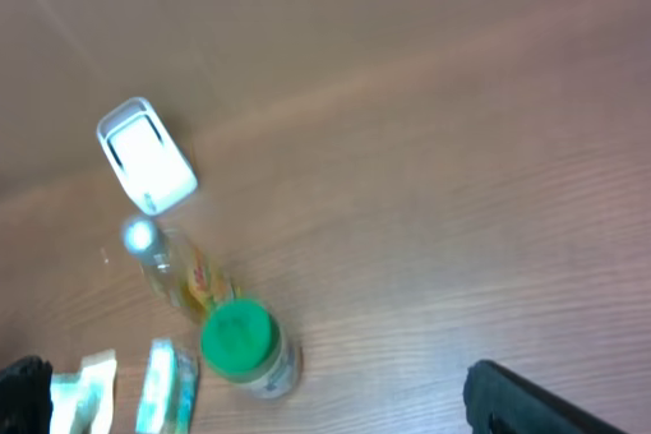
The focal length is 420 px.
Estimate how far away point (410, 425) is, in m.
0.334
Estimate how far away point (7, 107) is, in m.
0.640
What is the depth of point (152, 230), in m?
0.334
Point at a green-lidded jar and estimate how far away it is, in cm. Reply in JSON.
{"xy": [250, 351], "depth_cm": 33.1}
